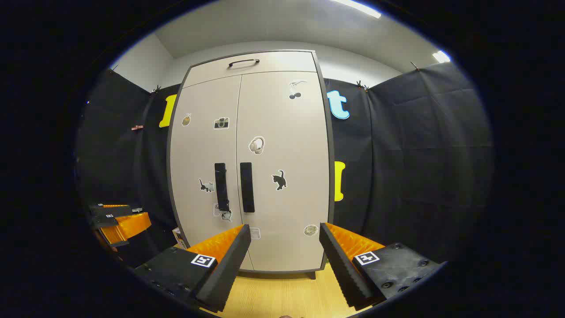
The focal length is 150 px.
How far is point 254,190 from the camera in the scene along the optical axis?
377mm

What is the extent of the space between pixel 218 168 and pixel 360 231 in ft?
3.778

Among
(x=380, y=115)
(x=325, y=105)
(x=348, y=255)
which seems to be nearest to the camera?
(x=348, y=255)

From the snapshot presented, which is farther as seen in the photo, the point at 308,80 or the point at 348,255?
the point at 308,80

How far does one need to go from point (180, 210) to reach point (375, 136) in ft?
4.057

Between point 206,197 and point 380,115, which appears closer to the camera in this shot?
point 206,197

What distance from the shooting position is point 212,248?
0.277ft

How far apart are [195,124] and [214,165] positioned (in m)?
0.188

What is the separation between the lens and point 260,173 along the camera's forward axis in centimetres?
37.7

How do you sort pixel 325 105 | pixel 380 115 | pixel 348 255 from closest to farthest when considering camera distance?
1. pixel 348 255
2. pixel 325 105
3. pixel 380 115

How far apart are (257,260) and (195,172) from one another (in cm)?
40.7

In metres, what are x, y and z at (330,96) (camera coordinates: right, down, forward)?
(0.357, -0.562, 0.921)

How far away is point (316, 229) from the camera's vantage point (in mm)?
378

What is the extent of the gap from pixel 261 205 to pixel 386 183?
846mm

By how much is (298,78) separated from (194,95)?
1.219 ft

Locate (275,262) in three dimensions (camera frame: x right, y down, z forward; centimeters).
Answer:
(-2.8, 40.5, 38.7)

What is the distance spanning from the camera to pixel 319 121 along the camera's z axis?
0.374m

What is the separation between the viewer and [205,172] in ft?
1.237

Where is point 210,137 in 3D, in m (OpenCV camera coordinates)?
(-0.220, -0.085, 0.378)

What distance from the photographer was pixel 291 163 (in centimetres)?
37.6

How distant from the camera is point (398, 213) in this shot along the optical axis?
62.9cm

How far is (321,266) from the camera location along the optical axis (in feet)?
1.281

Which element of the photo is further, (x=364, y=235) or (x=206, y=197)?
(x=364, y=235)
